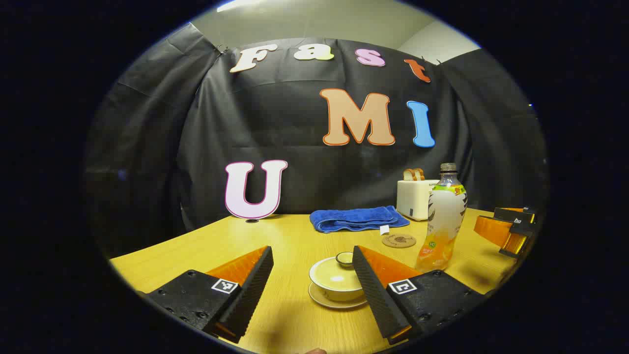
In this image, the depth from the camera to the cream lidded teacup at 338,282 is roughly 12 cm.
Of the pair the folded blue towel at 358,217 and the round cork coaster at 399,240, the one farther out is the folded blue towel.
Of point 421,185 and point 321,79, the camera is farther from point 321,79.
